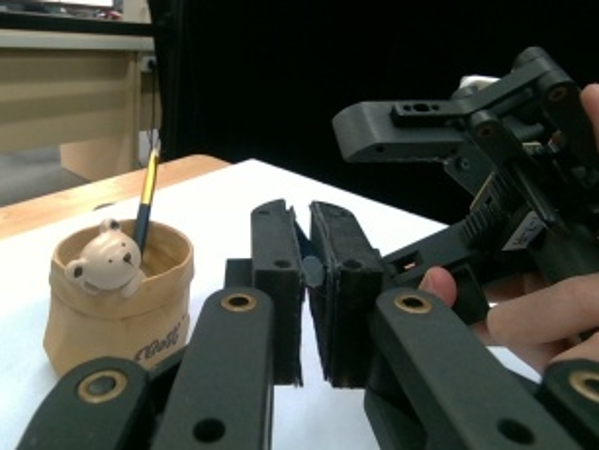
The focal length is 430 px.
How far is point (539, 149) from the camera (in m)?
0.160
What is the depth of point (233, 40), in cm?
133.2
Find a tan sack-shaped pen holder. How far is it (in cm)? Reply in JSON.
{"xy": [128, 323], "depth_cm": 21.5}
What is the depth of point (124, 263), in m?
0.194
